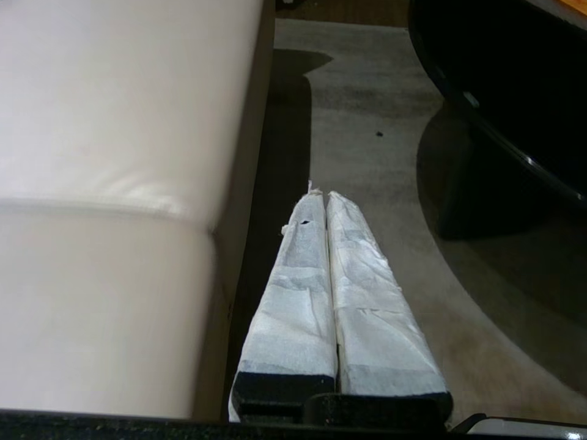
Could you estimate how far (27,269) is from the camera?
0.321 meters

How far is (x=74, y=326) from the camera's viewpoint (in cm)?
29.3

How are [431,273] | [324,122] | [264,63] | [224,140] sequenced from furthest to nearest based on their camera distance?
[324,122], [431,273], [264,63], [224,140]

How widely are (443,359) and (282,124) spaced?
0.699 metres

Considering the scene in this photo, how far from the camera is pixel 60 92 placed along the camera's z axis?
0.453 m

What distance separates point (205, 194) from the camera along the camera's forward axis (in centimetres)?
39.2

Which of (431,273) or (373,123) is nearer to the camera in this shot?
(431,273)

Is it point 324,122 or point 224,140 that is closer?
point 224,140

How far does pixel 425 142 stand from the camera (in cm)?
107.0

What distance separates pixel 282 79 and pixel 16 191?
3.136ft

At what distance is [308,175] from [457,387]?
1.812ft

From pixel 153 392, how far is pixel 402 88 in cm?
115.2

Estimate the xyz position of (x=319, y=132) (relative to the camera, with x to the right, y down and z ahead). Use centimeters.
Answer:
(6.9, -23.5, 107.0)

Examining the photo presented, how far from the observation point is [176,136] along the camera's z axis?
424mm

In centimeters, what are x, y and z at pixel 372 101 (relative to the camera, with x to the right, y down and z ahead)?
(22.9, -34.7, 116.5)

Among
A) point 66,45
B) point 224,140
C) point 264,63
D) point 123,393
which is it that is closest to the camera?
point 123,393

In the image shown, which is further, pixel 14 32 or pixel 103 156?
pixel 14 32

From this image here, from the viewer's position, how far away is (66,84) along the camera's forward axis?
46.3 cm

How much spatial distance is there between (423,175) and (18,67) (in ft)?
2.768

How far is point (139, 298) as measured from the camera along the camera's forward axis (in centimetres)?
31.3

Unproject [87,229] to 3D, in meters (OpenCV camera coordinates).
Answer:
(-0.186, 0.009, 0.351)

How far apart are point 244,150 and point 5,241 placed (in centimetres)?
27.6

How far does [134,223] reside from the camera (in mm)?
360
